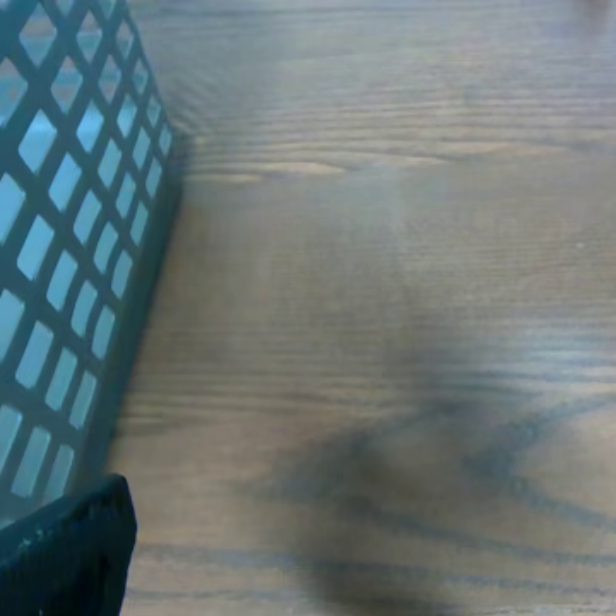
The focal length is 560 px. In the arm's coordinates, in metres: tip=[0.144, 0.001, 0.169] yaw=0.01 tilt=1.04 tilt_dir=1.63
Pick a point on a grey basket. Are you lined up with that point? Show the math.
Grey basket: pixel (7, 194)
Where the gripper would land, going straight down: (418, 608)
Offset right in the picture ≈ -0.145 m
Offset up in the picture ≈ 0.123 m
Picture right, in the arm's axes = (cos(yaw), sin(yaw)) = (cos(0.01), sin(0.01)) = (1.000, 0.010)
Picture up, in the arm's axes = (-sin(yaw), cos(yaw)) = (-0.010, 1.000)
Move = offset right * picture right + offset up * picture up = -0.145 * (1.000, 0.010) + 0.123 * (-0.010, 1.000) = (-0.146, 0.122) m
Target = tip + move = (0.144, 0.001) + (-0.146, 0.122) = (-0.002, 0.123) m
Distance to move = sqrt((-0.146)^2 + 0.122^2) = 0.190 m
Lined up (within 0.02 m)? 0.190 >= 0.02, so no
